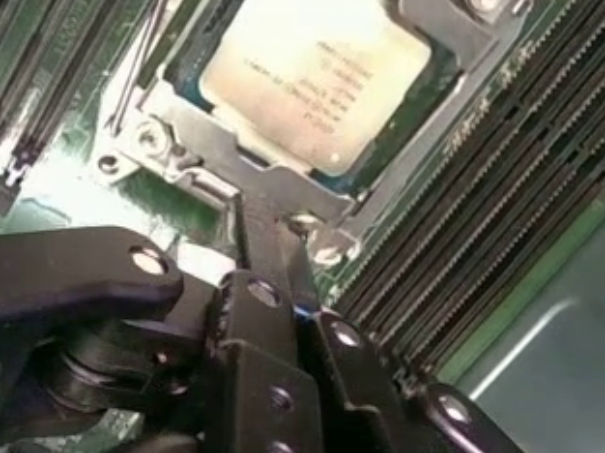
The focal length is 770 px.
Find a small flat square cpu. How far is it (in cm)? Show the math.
Location: (321, 64)
Opposite edges: (238, 14), (390, 116)
Apparent span = √((390 − 238)² + (116 − 14)²) = 183 px
True span ≈ 4.4 cm
Depth = focal length × true span ÷ apparent span = 770 × 4.4 ÷ 183 = 18.5 cm
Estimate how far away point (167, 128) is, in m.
0.185
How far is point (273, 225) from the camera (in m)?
0.157
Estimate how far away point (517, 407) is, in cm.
20.4
